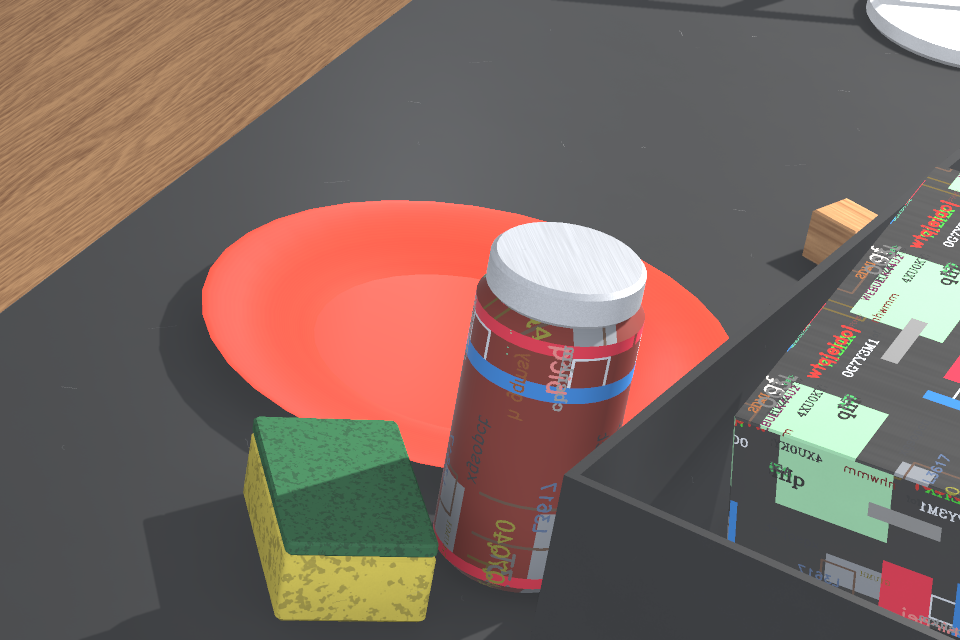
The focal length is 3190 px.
Is the jar at column 535, row 393 less than 2 m out from the lens? (yes/no)
yes

Work out whether pixel column 643, row 376 or pixel column 947, row 23 is the more distant one.
pixel column 947, row 23

What's the distance to pixel column 243, row 292 from the camera position?
1.40 m

